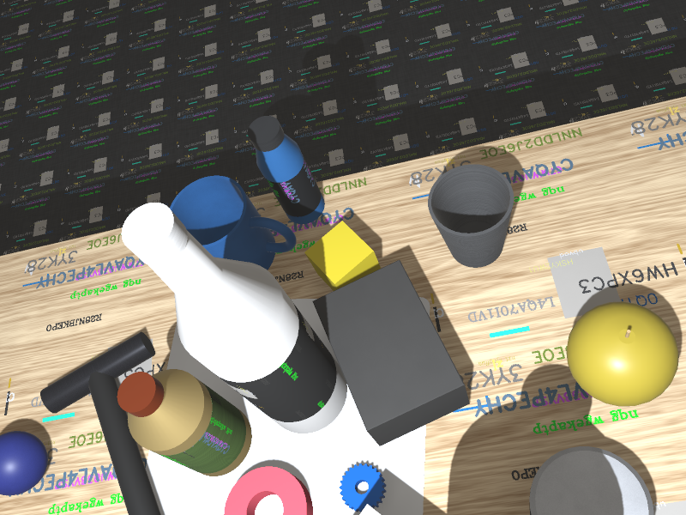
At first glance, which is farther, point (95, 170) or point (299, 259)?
point (95, 170)

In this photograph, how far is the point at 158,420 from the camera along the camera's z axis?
1.630 ft

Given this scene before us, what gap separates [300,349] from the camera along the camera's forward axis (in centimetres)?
48.6

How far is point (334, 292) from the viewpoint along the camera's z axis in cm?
59.3

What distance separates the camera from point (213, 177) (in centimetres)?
64.9

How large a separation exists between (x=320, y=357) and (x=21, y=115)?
2.108 m

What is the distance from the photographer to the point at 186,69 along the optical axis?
2182 mm

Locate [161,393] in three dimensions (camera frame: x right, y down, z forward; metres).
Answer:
(-0.131, 0.098, 0.492)

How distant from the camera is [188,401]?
0.511 metres

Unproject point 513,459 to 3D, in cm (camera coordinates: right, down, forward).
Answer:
(13.8, 16.3, 54.8)

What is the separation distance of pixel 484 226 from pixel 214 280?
0.327m

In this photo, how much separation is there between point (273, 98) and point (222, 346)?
1.696 m

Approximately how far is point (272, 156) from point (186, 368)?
0.222 m

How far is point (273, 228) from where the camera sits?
0.626 metres

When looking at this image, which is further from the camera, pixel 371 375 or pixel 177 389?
pixel 371 375

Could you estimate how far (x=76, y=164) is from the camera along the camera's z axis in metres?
2.100

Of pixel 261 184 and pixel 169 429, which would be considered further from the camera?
pixel 261 184
